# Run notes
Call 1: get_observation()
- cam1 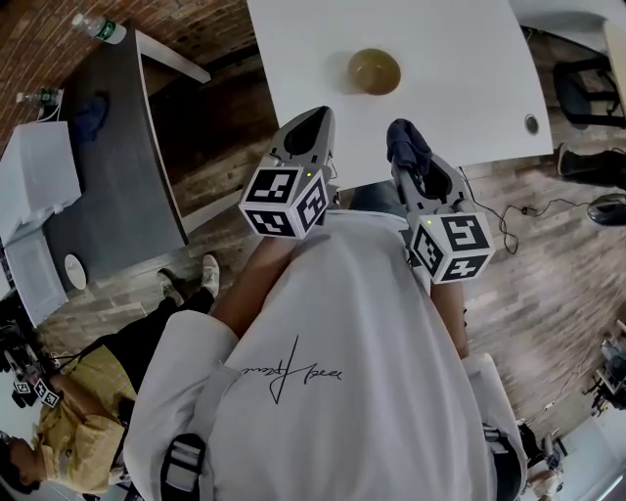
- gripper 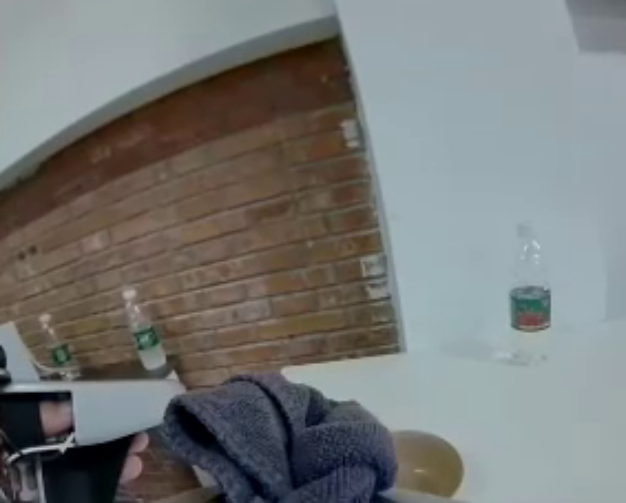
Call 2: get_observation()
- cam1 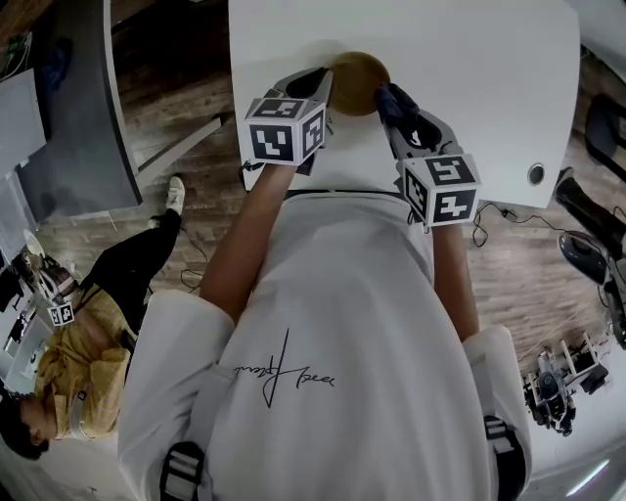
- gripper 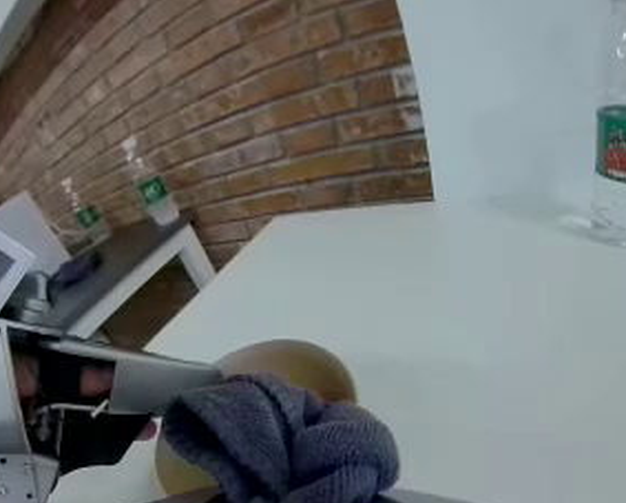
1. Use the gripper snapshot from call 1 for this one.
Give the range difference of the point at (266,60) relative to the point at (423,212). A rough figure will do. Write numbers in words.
eighteen centimetres
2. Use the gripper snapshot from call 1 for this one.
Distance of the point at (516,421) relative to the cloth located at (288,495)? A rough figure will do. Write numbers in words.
forty-one centimetres
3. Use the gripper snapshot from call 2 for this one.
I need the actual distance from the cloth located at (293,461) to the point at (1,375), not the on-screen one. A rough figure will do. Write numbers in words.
twelve centimetres
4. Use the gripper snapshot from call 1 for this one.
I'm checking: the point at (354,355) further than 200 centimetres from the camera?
no
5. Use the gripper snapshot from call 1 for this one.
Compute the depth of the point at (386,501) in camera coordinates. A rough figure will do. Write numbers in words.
eight centimetres
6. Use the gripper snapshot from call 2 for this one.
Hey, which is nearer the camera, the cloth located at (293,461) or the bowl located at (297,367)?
the cloth
